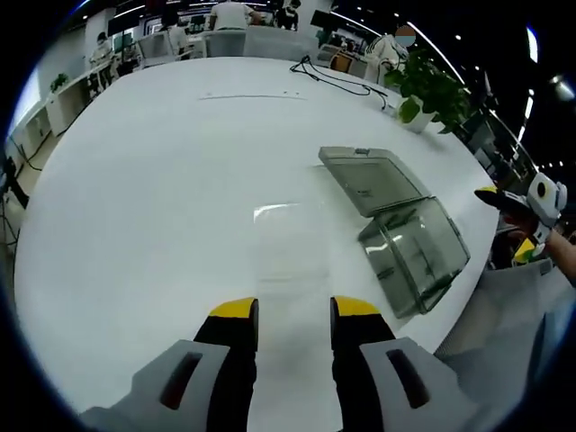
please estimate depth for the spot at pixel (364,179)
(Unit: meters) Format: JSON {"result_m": 0.234}
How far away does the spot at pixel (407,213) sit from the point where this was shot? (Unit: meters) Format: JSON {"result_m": 0.231}
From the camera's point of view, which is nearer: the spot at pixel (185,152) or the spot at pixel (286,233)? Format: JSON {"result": "spot at pixel (286,233)"}
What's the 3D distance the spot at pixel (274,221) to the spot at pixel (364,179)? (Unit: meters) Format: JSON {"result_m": 0.131}
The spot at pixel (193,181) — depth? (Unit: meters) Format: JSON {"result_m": 0.200}
